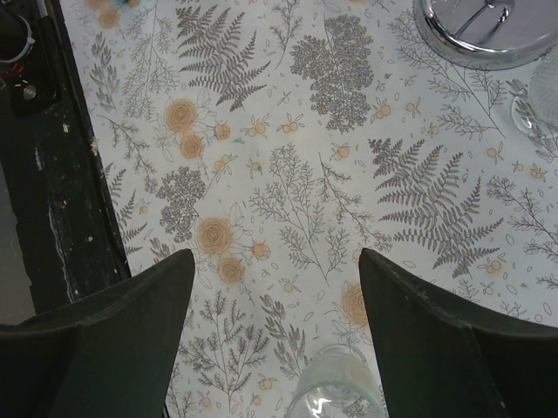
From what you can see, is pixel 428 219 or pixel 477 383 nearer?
pixel 477 383

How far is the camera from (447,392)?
73 mm

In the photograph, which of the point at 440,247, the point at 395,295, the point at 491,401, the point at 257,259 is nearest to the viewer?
the point at 491,401

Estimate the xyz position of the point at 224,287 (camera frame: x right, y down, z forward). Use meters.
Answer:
(-0.058, 0.079, 0.363)

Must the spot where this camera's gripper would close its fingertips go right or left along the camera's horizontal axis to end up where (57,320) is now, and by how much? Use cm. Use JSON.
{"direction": "left", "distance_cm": 4.7}

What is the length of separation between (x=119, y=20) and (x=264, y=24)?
0.632 feet

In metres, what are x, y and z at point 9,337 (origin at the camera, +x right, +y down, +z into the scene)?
(-0.039, 0.018, 0.049)

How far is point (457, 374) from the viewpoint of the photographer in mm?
68

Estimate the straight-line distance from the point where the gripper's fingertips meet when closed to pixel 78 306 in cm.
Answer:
8.1

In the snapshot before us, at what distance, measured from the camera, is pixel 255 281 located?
35.7cm

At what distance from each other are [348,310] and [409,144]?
0.175 meters

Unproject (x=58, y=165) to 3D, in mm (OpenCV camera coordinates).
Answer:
(-278, -59, 427)

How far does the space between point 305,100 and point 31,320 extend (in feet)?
1.106

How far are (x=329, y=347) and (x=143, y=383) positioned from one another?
0.268 metres

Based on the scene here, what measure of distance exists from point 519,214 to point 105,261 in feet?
1.434

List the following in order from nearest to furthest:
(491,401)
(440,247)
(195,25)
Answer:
(491,401) → (440,247) → (195,25)

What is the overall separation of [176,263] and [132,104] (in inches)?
13.89

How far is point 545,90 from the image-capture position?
28.6 centimetres

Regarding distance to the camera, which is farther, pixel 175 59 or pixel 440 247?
pixel 175 59

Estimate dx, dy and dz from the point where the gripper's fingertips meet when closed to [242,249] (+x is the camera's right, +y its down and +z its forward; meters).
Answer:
(-0.037, 0.020, 0.214)

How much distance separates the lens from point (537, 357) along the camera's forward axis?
48 mm

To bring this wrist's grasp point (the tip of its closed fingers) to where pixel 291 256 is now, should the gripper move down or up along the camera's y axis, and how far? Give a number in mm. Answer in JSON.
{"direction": "down", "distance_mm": 26}

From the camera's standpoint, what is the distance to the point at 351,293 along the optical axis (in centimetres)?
33.6

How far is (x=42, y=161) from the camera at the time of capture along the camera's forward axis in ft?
1.416

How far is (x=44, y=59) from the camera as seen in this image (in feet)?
1.455

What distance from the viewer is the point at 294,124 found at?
0.367 meters
